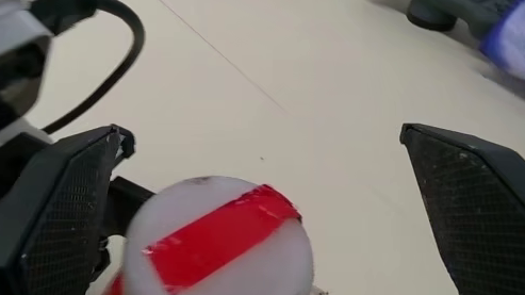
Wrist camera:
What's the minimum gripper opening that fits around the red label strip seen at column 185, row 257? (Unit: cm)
1.2
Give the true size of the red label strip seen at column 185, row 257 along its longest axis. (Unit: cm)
3.6
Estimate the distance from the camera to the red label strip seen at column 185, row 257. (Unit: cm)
9.1
